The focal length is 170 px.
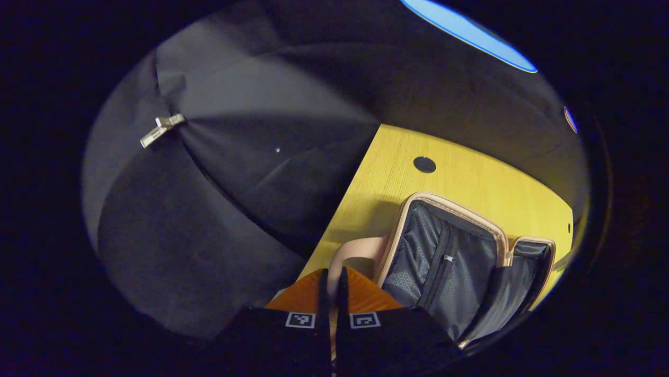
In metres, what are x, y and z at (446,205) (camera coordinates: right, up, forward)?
(0.141, -0.024, 0.181)

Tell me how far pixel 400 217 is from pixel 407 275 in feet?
0.29

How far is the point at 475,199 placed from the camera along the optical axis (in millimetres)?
260

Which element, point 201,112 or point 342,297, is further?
point 201,112

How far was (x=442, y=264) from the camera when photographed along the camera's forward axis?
18.1cm

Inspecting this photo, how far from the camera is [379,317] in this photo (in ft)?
0.20

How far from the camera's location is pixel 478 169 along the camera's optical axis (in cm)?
30.2

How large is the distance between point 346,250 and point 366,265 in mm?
38

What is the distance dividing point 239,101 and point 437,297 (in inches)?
18.92

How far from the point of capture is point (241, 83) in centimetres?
21.8

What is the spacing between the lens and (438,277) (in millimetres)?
171

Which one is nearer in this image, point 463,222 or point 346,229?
point 463,222

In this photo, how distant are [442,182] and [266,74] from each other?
41.6cm

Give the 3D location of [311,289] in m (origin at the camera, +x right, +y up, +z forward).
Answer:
(-0.016, -0.082, 0.101)

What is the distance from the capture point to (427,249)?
0.631 feet

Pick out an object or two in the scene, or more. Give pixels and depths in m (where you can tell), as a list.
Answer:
- metal clip (160, 129)
- yellow table (472, 178)
- pink suitcase (450, 252): 0.190 m

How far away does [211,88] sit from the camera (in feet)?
0.62

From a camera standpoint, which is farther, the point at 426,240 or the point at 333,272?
the point at 426,240
